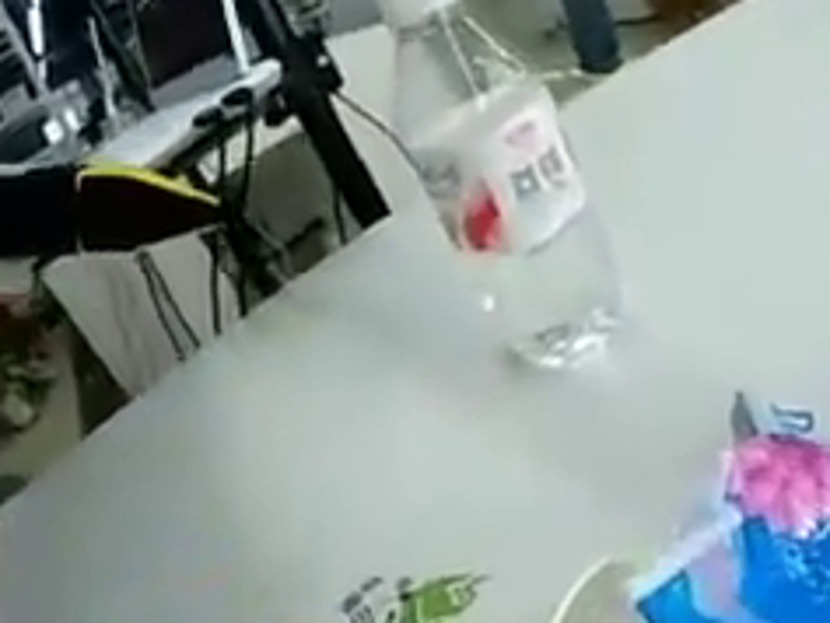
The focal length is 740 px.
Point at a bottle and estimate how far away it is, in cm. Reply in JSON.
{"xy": [474, 113], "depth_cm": 25.4}
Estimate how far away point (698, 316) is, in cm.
30.3
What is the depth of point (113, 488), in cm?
40.7
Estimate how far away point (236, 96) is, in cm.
45.2
